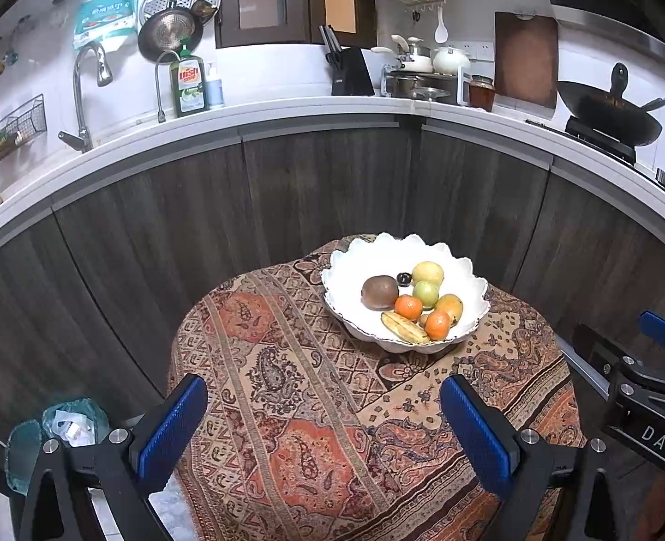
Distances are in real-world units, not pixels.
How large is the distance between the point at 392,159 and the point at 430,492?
712mm

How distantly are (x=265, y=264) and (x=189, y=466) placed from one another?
1.571ft

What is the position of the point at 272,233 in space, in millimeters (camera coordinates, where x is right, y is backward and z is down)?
(-134, -629, -84)

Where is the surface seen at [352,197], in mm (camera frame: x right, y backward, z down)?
(51, -697, -182)

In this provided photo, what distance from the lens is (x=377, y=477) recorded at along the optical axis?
0.257 m

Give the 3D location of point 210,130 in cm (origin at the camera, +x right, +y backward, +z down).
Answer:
(-21.2, -42.7, -25.3)

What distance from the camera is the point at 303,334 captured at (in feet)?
1.462

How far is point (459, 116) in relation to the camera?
514 mm

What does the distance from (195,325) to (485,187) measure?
650mm

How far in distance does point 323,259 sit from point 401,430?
1.301 ft

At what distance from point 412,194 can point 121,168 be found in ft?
2.325

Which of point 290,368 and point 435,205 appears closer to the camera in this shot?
point 290,368

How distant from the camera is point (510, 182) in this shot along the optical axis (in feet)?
1.587

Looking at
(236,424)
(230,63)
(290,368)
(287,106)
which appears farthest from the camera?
(230,63)

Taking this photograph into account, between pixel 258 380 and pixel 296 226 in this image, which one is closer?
pixel 258 380

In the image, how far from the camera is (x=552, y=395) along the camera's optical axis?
313 mm

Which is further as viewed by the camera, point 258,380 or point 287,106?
point 287,106

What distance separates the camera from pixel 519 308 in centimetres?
47.6

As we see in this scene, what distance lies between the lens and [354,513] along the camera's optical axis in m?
0.219

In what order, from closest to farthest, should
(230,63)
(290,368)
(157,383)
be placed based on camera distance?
1. (290,368)
2. (157,383)
3. (230,63)

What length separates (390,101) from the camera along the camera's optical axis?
58.0 cm

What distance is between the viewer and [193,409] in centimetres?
8.7

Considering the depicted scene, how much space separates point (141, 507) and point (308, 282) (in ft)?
1.707
